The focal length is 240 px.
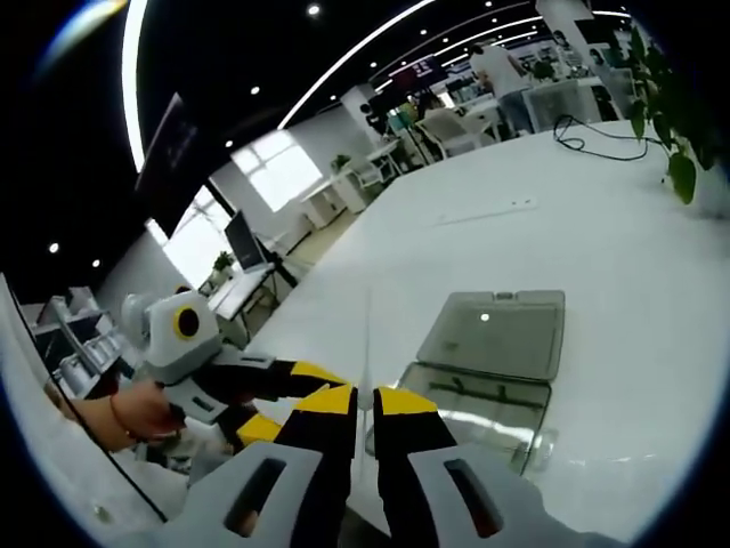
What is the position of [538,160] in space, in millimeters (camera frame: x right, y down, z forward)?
(506, -348, 509)

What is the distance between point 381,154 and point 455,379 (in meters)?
3.548

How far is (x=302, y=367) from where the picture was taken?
0.617 ft

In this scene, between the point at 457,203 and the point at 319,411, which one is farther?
the point at 457,203

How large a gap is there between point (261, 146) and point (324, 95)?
1.955m

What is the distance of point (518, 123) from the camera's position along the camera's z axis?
1.577 metres

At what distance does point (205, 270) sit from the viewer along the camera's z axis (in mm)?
3861

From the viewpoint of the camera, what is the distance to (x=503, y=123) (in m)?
1.775

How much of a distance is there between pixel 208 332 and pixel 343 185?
394.8 centimetres

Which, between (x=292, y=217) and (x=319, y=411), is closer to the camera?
(x=319, y=411)

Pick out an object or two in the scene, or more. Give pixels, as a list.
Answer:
- clear plastic box [478,409]
- thin clear divider [367,343]

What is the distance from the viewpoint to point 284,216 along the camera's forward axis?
190.10 inches

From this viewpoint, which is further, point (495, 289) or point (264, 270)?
point (264, 270)

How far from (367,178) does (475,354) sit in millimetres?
3660

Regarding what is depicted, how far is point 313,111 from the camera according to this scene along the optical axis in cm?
494.5

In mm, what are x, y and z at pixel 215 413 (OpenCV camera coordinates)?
(-99, 89, 118)

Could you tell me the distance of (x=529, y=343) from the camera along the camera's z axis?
0.685 ft

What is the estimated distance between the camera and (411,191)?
3.004 feet
